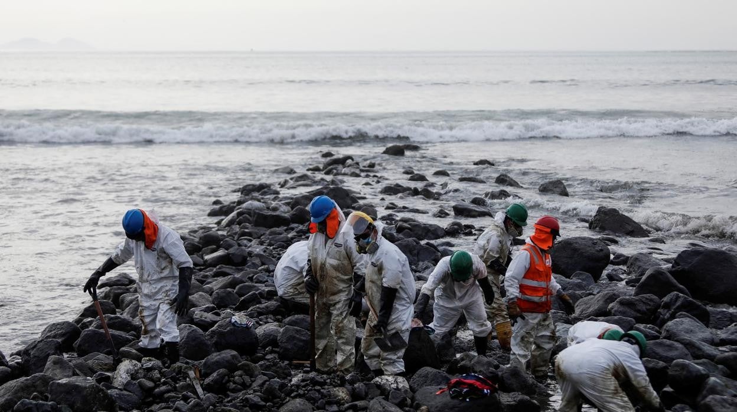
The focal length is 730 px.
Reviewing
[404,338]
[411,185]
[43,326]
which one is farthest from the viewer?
[411,185]

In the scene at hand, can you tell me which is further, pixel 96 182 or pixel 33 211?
pixel 96 182

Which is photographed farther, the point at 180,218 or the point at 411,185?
the point at 411,185

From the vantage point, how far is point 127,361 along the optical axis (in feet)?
25.8

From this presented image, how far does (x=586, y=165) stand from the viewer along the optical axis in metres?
25.1

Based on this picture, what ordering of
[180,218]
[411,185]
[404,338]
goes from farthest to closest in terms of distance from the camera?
[411,185]
[180,218]
[404,338]

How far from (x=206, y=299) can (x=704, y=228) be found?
35.1 ft

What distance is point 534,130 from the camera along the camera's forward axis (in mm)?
34781

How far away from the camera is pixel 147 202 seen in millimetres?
19188

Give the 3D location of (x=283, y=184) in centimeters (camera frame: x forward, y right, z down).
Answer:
(2139, -249, -63)

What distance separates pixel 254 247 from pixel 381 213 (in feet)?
13.4

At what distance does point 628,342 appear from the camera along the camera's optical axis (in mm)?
6332

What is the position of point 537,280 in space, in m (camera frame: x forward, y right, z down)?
(8.03, 1.86, 0.82)

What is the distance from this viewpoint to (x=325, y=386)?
24.9ft

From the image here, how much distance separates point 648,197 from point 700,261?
887cm

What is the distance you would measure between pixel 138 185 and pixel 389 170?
8015mm

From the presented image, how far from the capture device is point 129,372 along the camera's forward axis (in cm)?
769

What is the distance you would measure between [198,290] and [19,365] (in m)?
3.03

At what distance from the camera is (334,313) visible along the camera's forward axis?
26.1ft

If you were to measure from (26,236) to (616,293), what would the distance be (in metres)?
11.9

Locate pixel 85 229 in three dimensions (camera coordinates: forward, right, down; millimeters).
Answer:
(16016, -6229, 526)

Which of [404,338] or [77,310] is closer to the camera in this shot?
[404,338]

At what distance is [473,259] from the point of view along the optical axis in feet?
27.7
